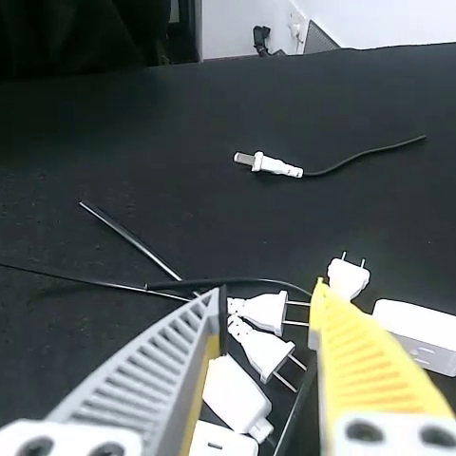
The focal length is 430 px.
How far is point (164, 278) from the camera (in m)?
0.27
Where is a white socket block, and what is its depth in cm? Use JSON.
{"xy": [435, 337], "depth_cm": 21.9}
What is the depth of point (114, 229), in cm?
28.7
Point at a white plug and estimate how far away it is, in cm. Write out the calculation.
Position in the image: (231, 393)
Endpoints: (220, 417), (254, 383)
Span in the image = √((254 - 220)² + (417 - 383)²) = 48 px
Actual span ≈ 2.3 cm
Distance = focal length × actual span / span in the image = 430 × 2.3 / 48 = 20.6 cm
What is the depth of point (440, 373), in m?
0.24
